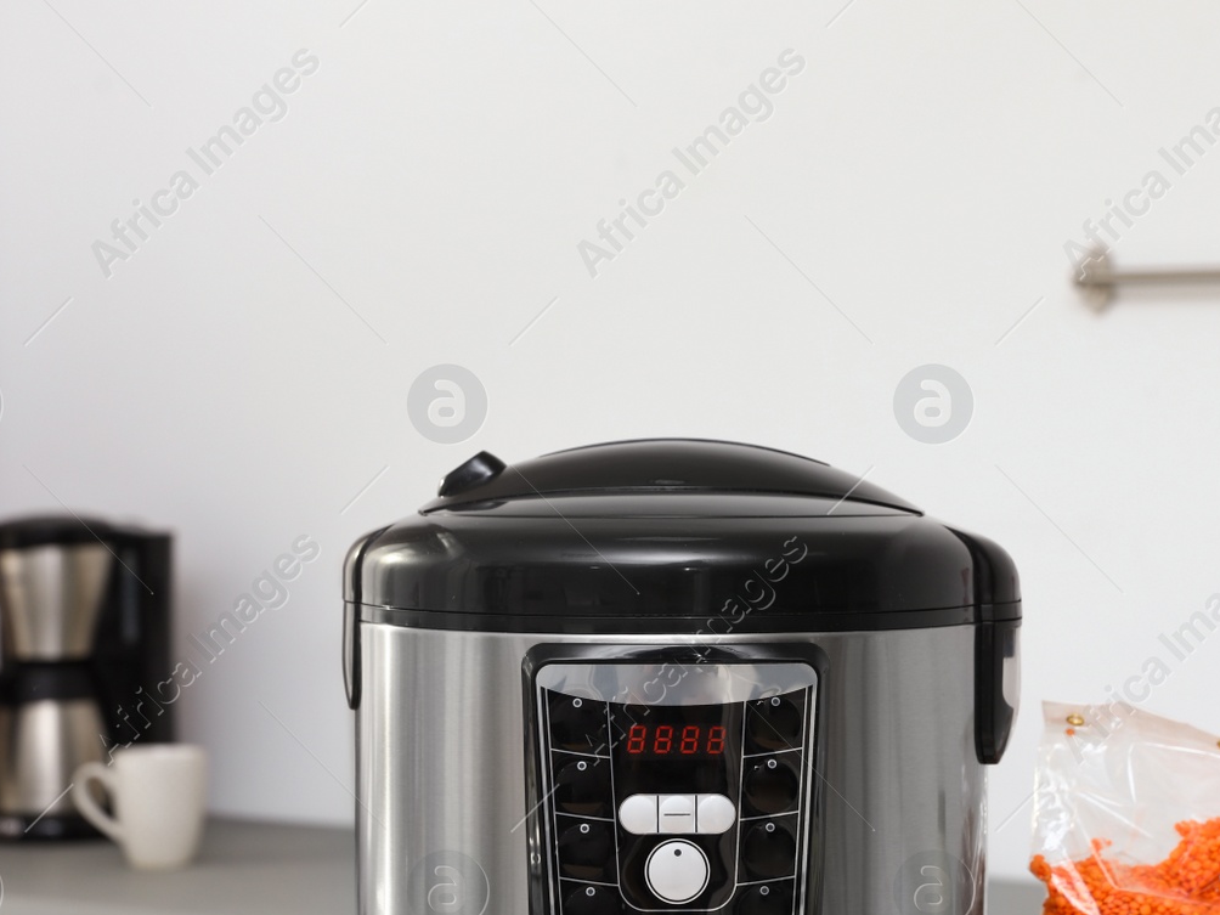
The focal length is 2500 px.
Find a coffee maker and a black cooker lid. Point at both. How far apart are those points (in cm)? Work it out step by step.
Coffee maker: at (65, 670), depth ~ 216.1 cm
Black cooker lid: at (677, 551), depth ~ 110.3 cm
Difference across the image ~ 53.9 cm
Depth difference = 216.1 - 110.3 = 105.8 cm
Distance = sqrt(difference across the image**2 + depth difference**2) = sqrt(53.9**2 + 105.8**2) = 118.7 cm
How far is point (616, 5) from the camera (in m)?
2.128
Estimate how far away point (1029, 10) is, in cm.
198.6
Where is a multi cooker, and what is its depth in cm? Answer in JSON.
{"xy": [675, 778], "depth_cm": 111.1}
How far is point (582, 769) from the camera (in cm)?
111.4
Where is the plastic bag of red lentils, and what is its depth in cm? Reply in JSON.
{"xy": [1158, 865], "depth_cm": 122.1}
